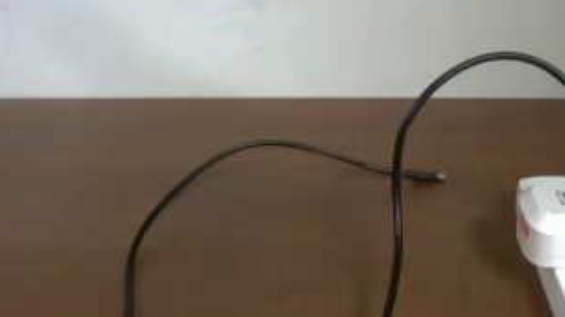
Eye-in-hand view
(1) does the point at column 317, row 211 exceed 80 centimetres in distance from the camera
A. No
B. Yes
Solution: A. No
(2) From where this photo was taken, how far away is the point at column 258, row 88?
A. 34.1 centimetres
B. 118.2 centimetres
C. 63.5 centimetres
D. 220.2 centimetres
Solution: C. 63.5 centimetres
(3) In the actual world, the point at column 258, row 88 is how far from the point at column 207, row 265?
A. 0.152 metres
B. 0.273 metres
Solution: B. 0.273 metres
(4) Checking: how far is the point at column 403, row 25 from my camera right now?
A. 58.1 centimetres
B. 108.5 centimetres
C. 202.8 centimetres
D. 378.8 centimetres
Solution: A. 58.1 centimetres
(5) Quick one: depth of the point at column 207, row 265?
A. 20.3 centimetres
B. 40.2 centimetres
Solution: B. 40.2 centimetres
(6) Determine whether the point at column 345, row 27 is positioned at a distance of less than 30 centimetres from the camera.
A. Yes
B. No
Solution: B. No
